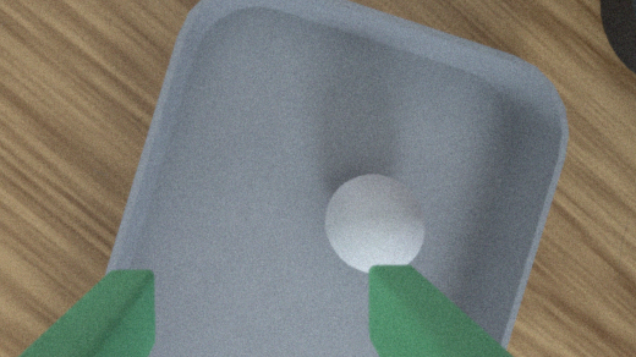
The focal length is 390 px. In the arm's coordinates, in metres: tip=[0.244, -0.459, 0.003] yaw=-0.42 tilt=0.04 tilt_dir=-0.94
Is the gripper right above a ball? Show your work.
Ball: at (374, 223)
Spot straight below the gripper: (256, 228)
Offset right in the image ≈ 0.045 m
Offset up in the image ≈ 0.011 m
Image right, in the arm's axes = (cos(yaw), sin(yaw)) = (cos(-0.42), sin(-0.42)) = (0.913, -0.408)
Image up, in the arm's axes = (-sin(yaw), cos(yaw)) = (0.408, 0.913)
Move = offset right × image right + offset up × image up = 0.045 × (0.913, -0.408) + 0.011 × (0.408, 0.913) = (0.046, -0.008) m
New position = tip + move = (0.244, -0.459) + (0.046, -0.008) = (0.290, -0.467) m
Length of the move = √(0.046² + (-0.008)²) = 0.047 m
Lined up (within 0.02 m)? 0.047 ≥ 0.02, so no
